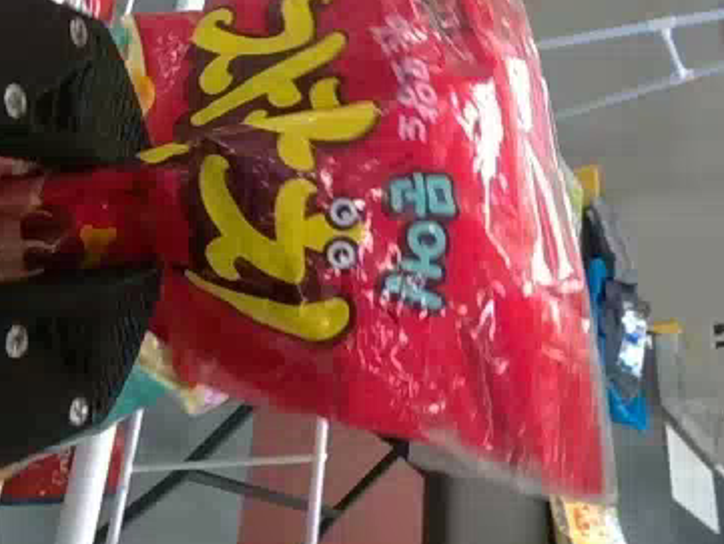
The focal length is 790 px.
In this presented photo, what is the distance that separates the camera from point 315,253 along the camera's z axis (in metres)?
0.16

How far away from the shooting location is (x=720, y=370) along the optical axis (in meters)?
5.48

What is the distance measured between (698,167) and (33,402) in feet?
4.91

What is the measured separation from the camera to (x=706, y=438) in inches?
239.84

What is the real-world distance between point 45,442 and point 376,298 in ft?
0.21

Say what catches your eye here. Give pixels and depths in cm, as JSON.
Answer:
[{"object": "red bag", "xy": [374, 181], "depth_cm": 16.0}]

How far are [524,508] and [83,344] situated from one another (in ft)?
3.37

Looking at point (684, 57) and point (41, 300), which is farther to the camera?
point (684, 57)

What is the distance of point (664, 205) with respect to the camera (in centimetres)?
152.9

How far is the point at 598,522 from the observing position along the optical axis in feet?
4.00

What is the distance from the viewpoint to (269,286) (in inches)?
6.34

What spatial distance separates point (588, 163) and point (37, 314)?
1.55 meters

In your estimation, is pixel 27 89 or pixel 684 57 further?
pixel 684 57

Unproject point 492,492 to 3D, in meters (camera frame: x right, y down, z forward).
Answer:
(0.168, 0.282, 1.023)

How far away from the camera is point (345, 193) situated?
0.520 feet

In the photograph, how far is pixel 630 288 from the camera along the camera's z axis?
1.48 m

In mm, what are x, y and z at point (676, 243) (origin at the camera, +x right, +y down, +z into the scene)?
(675, -60, 1648)
